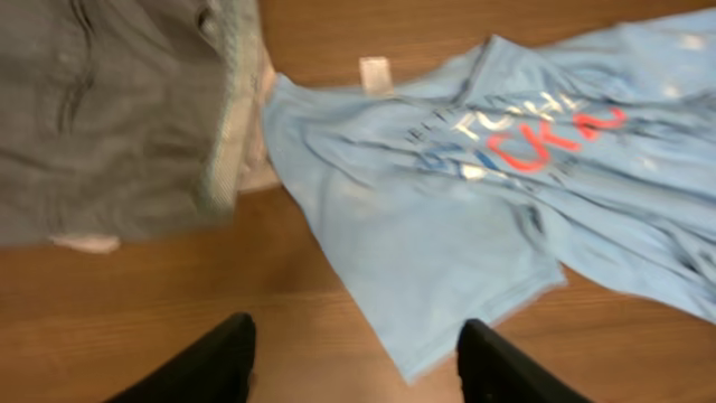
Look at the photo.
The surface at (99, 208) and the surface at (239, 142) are 110 millimetres apart.
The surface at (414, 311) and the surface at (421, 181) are 134 millimetres apart.
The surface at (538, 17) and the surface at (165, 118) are 372 millimetres apart.
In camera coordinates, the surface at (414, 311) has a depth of 375 millimetres.
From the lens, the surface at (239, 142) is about 300 millimetres away.
